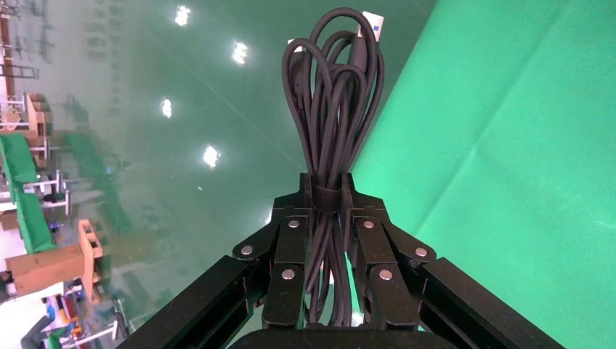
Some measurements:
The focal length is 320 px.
The straight-line distance between the surface at 151,45 and the surface at 450,57 is 703 mm.
From where the picture was taken, the surface at 202,166 is about 692 mm away.
The distance from the camera to the surface at 450,57 is 330 mm.
From the look of it, the surface at 587,307 is 293 mm from the camera.
The image puts the surface at 151,45 at a depth of 754 mm.
The z-distance from the camera to the surface at 262,244 is 113 mm.
